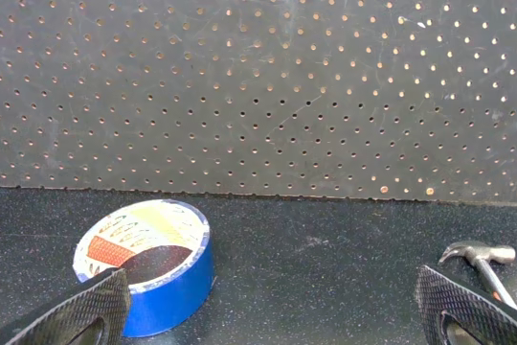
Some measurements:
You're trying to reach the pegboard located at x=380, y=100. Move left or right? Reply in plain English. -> In this image, the pegboard sits on the gripper's right.
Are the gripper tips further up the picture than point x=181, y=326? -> Yes.
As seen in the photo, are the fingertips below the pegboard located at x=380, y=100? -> Yes.
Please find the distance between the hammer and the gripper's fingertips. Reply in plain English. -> The Euclidean distance from the gripper fingertips to the hammer is 0.250 m.
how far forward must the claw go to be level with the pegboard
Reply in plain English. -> The remaining forward travel before the fingers are even with the pegboard is 0.230 m.
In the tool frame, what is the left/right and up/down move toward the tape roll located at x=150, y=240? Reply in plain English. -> The sideways and vertical offset from the gripper's axis to the tape roll located at x=150, y=240 is 0.109 m left and 0.104 m down.
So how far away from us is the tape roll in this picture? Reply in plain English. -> The range from the camera to the tape roll is 0.272 m.
